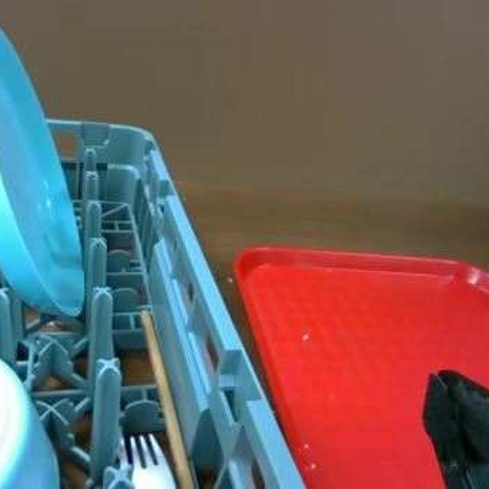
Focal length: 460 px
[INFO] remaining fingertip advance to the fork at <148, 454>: 3.7 inches
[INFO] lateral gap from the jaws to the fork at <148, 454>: left by 1.0 inches
